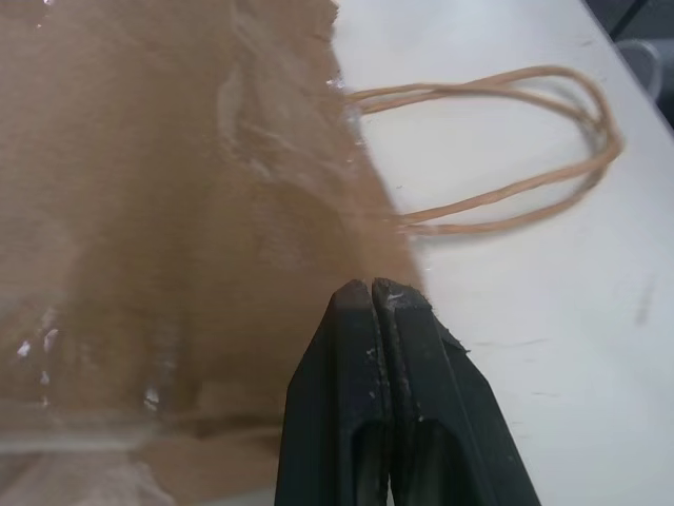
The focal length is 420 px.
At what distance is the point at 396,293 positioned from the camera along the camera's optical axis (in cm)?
7.9

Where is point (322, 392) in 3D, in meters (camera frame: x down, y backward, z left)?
(0.021, -0.064, 0.002)

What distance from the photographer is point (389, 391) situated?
0.064m

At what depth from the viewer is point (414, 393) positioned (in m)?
0.061

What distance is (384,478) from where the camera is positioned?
0.206 ft

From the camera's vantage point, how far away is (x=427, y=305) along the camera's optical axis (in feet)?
0.252

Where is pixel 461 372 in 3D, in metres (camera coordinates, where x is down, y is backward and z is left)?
(0.019, -0.067, -0.020)

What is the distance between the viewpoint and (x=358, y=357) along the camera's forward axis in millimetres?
66

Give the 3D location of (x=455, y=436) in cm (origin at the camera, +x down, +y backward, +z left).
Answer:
(2.4, -5.6, -1.6)

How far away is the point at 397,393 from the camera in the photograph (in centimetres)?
6.3

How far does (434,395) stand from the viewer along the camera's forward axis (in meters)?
0.060

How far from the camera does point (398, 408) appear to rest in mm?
61
